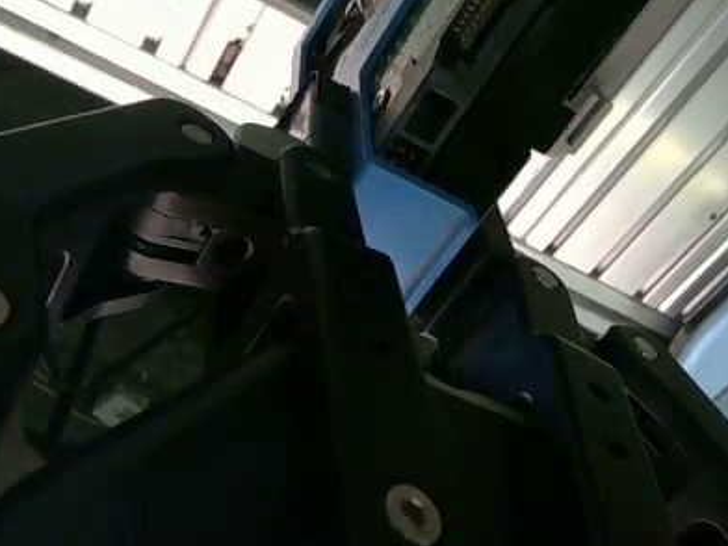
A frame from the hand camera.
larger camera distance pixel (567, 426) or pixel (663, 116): Pixel (663, 116)
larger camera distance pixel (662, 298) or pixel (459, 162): Pixel (662, 298)
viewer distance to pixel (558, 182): 45.5 centimeters
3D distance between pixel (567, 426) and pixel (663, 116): 38.6 centimeters
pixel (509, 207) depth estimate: 46.4 centimeters
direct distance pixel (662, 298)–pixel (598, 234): 7.6 centimeters
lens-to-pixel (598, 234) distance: 48.1 centimeters
